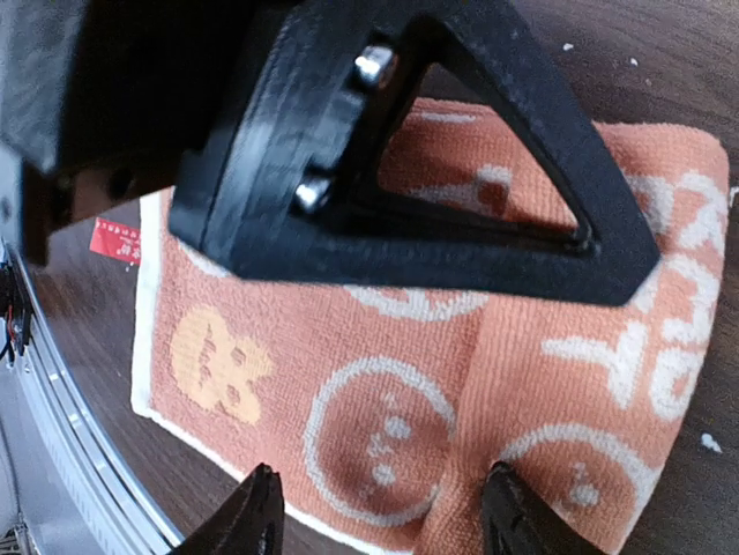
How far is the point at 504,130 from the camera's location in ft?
0.294

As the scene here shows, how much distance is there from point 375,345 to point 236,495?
0.174 ft

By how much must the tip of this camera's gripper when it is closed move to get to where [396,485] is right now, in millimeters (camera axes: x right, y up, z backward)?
(4, -3, -5)

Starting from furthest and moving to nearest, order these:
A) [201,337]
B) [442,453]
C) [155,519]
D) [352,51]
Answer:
[155,519]
[201,337]
[442,453]
[352,51]

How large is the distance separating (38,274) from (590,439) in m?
0.473

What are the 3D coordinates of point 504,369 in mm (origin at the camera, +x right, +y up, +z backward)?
(29, -21, -84)

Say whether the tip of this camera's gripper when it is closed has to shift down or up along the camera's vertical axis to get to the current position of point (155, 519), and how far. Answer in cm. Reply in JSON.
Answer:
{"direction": "down", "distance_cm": 9.6}

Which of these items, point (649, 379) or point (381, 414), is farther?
point (381, 414)

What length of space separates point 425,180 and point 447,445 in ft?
0.226

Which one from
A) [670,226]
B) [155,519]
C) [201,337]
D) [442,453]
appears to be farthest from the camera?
[155,519]

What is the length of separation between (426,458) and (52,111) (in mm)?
105

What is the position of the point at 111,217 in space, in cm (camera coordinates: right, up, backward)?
(-17.2, 3.7, -21.4)

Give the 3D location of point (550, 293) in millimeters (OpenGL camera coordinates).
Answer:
(31, -3, -66)

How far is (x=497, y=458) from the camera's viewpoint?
0.274 feet

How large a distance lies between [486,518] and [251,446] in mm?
79

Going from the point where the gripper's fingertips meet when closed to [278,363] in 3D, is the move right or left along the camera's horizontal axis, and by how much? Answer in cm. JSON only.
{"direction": "left", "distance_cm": 3.2}

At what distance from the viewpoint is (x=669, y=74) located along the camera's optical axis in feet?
0.272

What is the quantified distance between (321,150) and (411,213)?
29mm

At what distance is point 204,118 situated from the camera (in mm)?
49

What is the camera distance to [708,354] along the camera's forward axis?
76 millimetres

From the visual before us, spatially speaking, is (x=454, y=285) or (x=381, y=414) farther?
(x=381, y=414)

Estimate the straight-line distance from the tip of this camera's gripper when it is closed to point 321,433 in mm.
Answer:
25

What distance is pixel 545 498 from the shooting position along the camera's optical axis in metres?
0.076

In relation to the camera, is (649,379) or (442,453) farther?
(442,453)

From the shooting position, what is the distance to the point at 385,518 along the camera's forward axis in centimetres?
9.6

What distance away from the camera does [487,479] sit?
0.282 ft

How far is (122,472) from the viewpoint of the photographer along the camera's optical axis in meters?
0.201
